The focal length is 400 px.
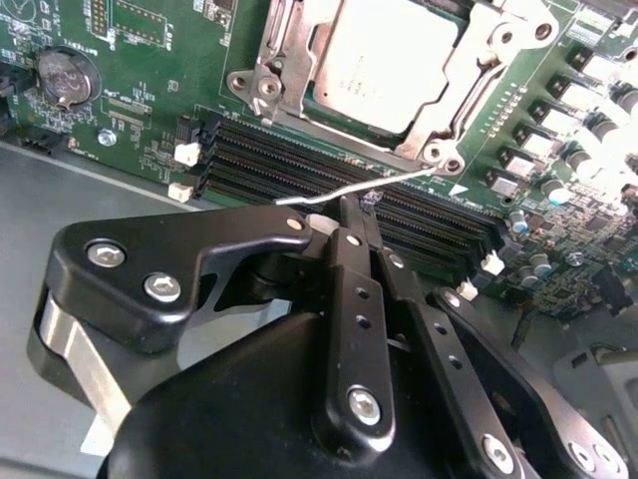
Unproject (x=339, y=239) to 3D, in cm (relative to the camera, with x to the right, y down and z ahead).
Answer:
(0.6, 0.0, 11.6)

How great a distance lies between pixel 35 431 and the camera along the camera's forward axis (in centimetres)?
10.9

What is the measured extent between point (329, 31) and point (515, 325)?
0.567 ft

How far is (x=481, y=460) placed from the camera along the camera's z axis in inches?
2.43

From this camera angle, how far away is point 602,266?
19.5 centimetres

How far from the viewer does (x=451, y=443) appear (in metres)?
0.067

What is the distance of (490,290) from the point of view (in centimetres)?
21.5

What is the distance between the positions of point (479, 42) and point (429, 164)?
0.048 m

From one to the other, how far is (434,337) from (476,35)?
0.101m

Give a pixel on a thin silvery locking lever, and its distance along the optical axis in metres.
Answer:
[371,185], 0.172 metres

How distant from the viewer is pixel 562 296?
0.212m

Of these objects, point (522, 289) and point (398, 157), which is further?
point (522, 289)

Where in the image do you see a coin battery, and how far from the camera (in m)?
(66, 75), 0.154 m

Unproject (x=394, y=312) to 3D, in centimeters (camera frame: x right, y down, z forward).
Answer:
(2.0, 2.0, 10.3)

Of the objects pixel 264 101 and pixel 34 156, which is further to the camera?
pixel 34 156

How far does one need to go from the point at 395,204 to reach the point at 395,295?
0.083 metres

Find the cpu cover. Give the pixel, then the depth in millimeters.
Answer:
(469,75), 137 millimeters

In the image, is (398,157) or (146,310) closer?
(146,310)

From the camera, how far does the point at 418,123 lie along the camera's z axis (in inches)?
5.90

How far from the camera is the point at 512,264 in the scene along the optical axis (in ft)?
0.659
